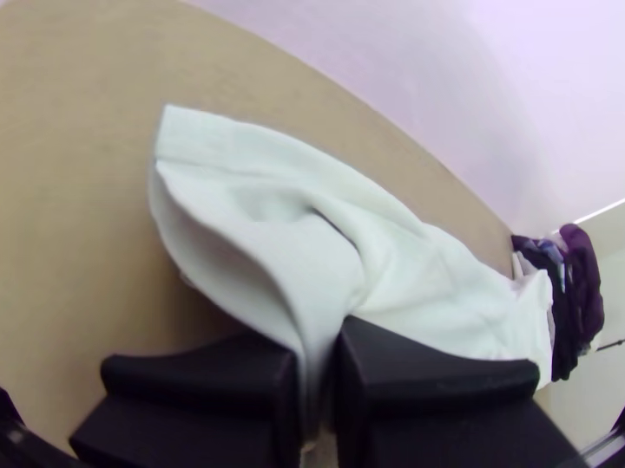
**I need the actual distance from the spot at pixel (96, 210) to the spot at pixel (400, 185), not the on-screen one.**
0.281 m or so.

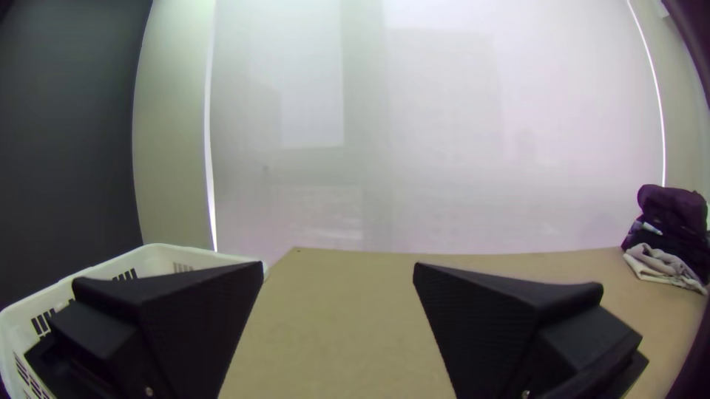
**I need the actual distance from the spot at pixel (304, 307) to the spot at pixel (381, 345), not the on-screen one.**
0.119 m or so.

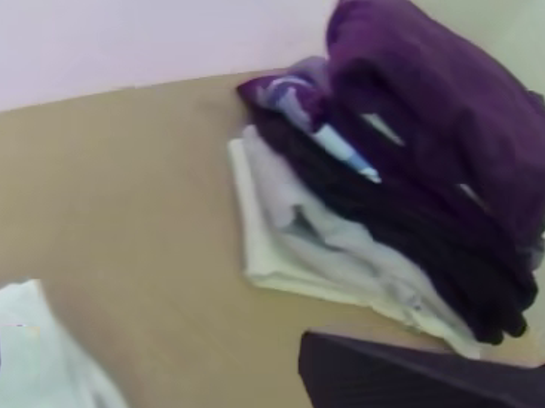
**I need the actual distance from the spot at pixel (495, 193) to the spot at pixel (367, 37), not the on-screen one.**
0.164 m or so.

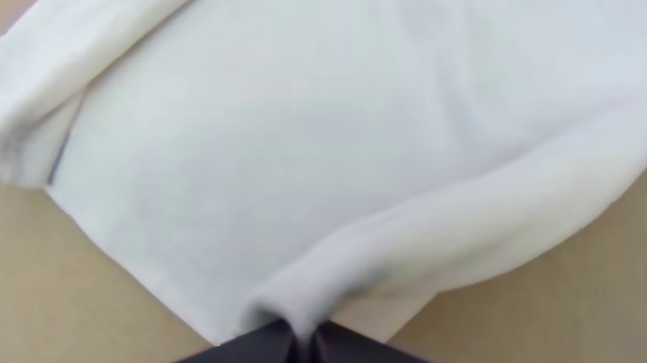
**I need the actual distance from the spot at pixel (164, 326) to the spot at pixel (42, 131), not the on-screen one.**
0.119 m or so.

